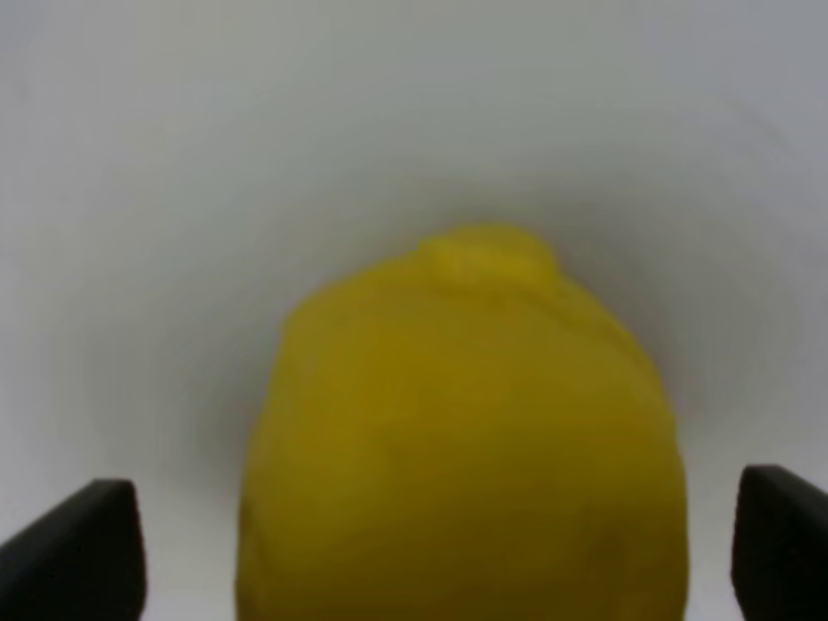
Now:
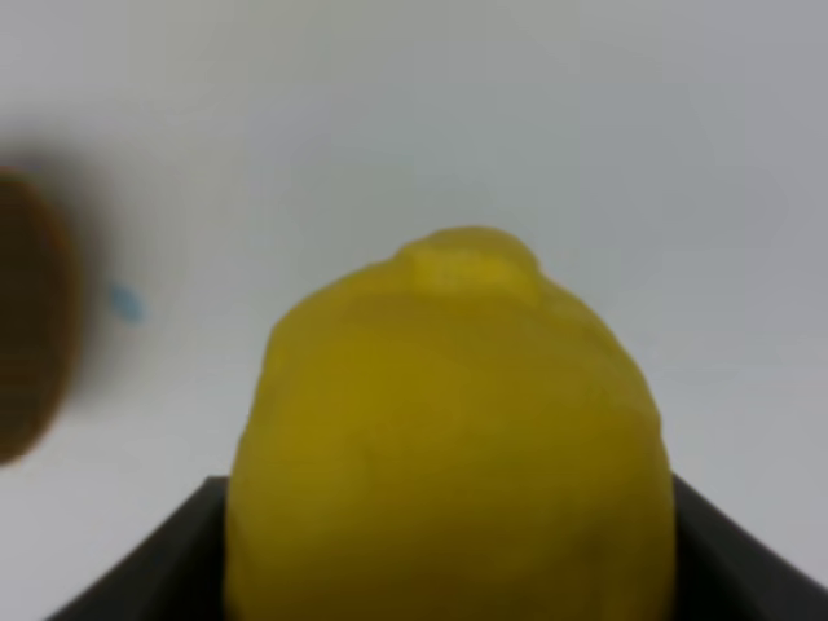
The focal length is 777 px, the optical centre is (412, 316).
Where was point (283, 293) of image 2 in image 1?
[184, 71]
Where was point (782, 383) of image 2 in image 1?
out of view
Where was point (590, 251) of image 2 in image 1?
[773, 44]
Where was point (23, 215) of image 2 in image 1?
out of view
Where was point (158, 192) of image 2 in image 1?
out of view
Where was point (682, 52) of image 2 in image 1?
out of view
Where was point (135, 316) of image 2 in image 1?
out of view
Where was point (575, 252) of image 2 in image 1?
[745, 43]
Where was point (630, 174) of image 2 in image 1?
out of view
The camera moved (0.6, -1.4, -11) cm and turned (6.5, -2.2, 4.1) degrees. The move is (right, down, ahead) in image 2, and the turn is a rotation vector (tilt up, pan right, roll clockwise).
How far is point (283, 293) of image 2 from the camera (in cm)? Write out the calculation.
In image 1: (184, 71)
Lens distortion: small
Without the rotation = (184, 71) rotated by (-6.5, 2.2, -4.1) degrees = (209, 182)
Disparity in y = 182 - 293 = -111 px
Pixels from centre = 182 - 316 = -134 px
Depth = (focal length * move down - pixels from centre * move ahead) / disparity = (777 * (-1.4) - (-134) * (-11)) / (-111) = (-1087.8 - 1474) / (-111) = -2561.8 / (-111) = 23.1 cm
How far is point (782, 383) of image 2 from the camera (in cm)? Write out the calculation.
In image 1: out of view, so can't triangulate
Estimated depth: about 25.5 cm
